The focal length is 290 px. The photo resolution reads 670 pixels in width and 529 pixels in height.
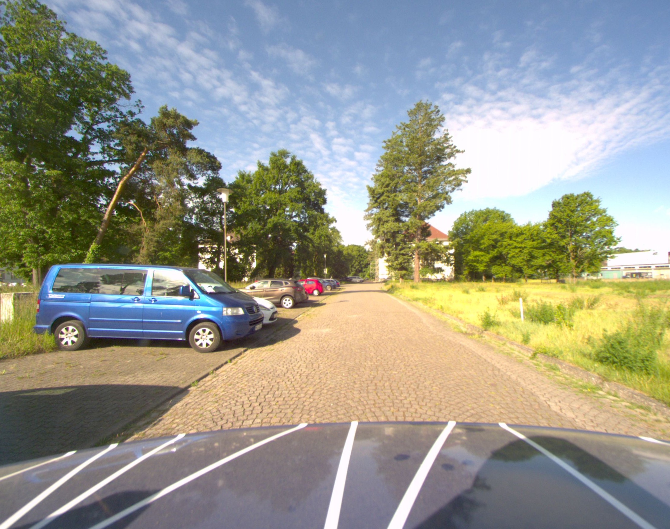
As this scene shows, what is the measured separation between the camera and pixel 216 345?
6.38 m

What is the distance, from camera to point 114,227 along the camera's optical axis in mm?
32194

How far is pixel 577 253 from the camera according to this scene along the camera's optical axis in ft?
113

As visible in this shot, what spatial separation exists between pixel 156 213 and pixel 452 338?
3528 cm

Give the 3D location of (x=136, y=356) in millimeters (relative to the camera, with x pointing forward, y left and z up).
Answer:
(6840, 4480, -2103)

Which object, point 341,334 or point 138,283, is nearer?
point 138,283

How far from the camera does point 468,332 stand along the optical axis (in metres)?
8.67

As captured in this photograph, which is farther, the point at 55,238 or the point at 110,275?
the point at 55,238

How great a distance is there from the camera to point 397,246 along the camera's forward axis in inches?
1864

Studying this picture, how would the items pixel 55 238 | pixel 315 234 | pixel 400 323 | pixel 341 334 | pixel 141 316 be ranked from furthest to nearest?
pixel 315 234
pixel 55 238
pixel 400 323
pixel 341 334
pixel 141 316

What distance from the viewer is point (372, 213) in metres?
51.6

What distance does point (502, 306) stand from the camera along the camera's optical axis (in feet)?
45.4

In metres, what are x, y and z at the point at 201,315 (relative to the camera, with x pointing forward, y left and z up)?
(6.41, 2.85, -1.12)

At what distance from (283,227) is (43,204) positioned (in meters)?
28.9

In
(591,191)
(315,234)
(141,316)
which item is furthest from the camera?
(315,234)

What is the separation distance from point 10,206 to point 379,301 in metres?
33.7

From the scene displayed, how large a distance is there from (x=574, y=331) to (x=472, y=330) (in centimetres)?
251

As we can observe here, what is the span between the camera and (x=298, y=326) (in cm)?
1050

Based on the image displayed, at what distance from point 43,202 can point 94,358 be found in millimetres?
35221

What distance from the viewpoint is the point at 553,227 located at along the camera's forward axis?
109ft

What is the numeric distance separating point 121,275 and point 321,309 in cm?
1019

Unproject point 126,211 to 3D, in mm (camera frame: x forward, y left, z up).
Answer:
(34362, 23104, 5807)
